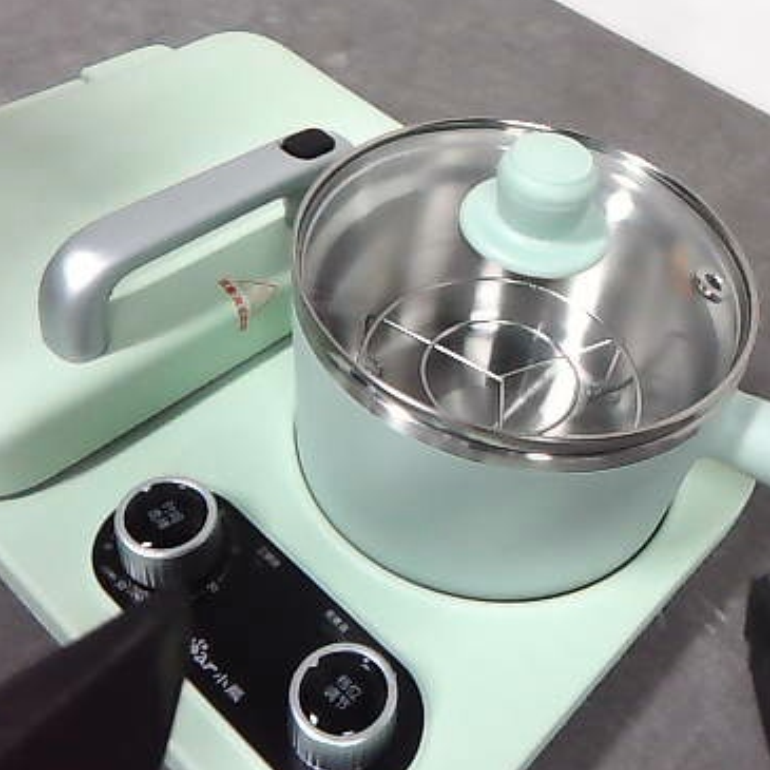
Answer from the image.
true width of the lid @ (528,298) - 5.9 inches
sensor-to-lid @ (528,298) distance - 14.3 inches
